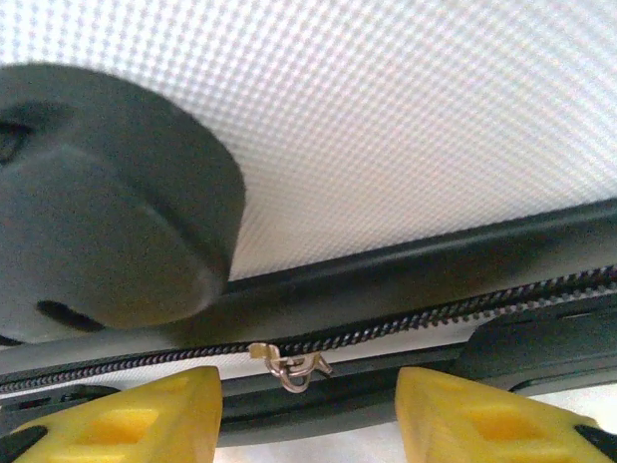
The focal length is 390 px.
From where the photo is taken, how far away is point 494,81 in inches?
1.84

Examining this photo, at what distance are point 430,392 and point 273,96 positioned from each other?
62 millimetres

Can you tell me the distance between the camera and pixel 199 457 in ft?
0.256

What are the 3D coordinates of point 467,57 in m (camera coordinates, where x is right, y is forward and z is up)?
(0.018, 0.045, 0.020)

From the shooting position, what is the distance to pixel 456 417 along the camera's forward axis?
6.6 cm

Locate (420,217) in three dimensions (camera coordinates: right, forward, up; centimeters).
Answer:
(1.8, 6.5, 0.2)

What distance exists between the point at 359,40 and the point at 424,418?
0.225 feet

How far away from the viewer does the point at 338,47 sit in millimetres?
45

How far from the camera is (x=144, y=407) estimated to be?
0.071 m

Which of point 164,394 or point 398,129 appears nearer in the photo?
point 398,129

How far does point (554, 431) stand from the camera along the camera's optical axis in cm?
6.2

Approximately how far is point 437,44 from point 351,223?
30 mm

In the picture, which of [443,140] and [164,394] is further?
[164,394]

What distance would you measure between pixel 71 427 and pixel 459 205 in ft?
0.241

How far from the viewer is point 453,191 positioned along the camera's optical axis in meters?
0.061

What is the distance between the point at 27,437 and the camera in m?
0.061

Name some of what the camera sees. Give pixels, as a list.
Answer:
- black wheel (100, 213)
- black zipper band (467, 308)
